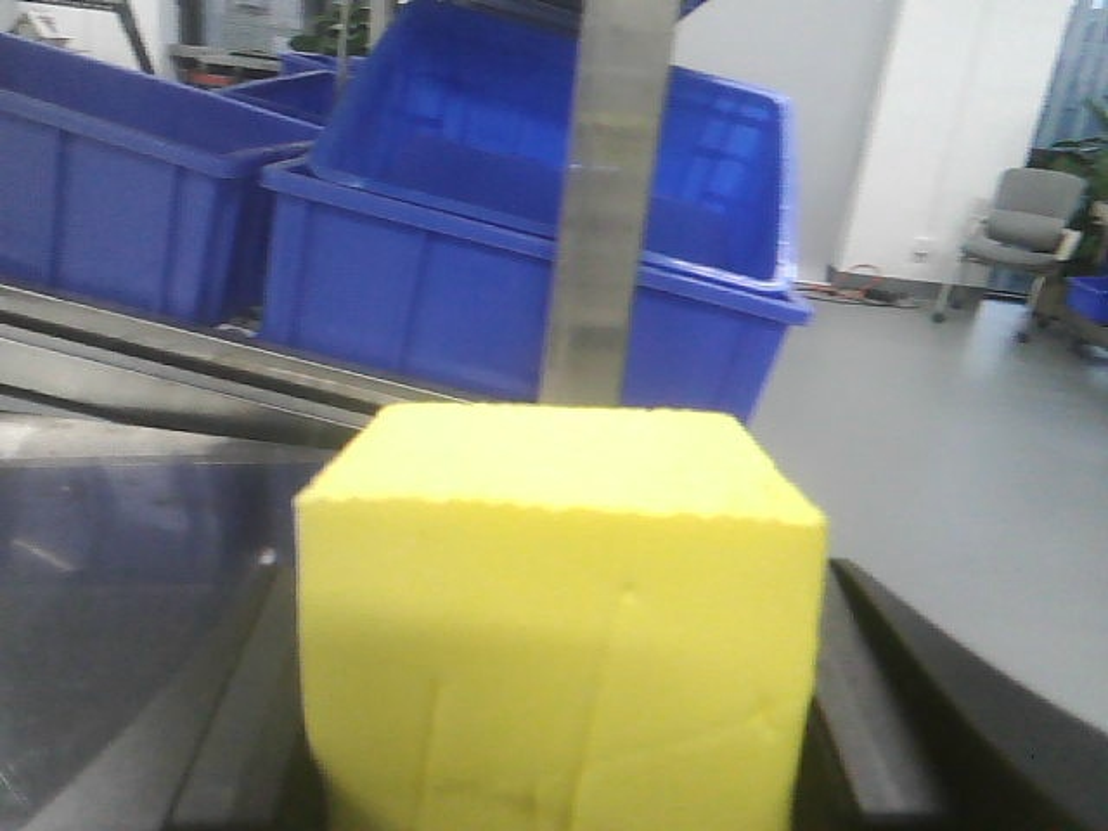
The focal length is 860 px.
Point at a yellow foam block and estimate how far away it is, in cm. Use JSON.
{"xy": [554, 624], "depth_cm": 7.9}
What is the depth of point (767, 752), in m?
0.084
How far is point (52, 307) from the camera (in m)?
0.706
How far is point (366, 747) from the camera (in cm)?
8.4
